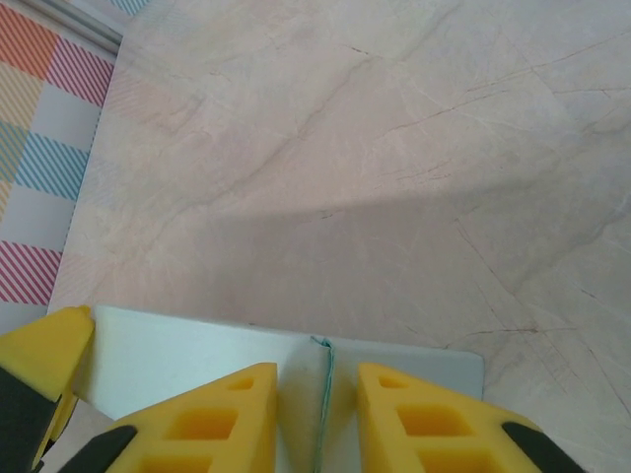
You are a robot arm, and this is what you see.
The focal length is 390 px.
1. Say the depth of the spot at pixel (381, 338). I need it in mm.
Close to 194 millimetres.
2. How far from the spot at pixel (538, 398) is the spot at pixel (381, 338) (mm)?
~71 millimetres
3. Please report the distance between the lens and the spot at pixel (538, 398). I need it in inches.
I'd say 5.7 inches.
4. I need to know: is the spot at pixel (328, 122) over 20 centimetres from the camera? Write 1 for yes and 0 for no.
1
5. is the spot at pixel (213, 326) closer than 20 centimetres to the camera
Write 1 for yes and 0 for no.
1
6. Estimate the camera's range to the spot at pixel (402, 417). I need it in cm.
The depth is 6.9 centimetres.
